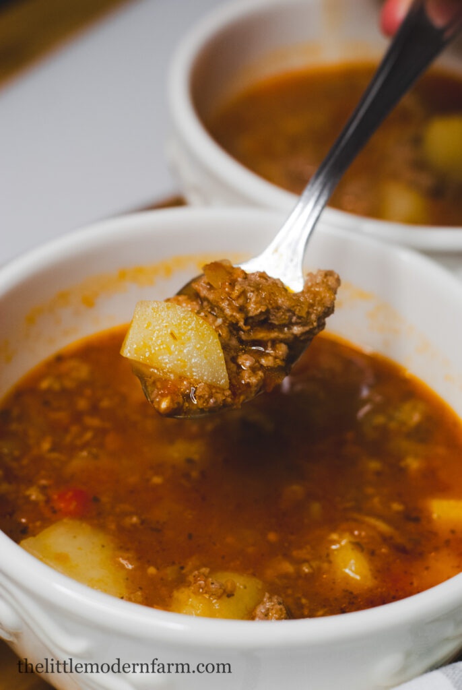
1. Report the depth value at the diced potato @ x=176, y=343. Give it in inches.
11.0 in
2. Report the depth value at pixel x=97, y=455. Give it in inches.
12.1 in
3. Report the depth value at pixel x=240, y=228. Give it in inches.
13.3 in
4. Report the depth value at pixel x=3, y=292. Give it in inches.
12.0 in
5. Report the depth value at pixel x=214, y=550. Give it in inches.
11.3 in
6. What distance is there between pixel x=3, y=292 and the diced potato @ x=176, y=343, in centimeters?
5.3 cm
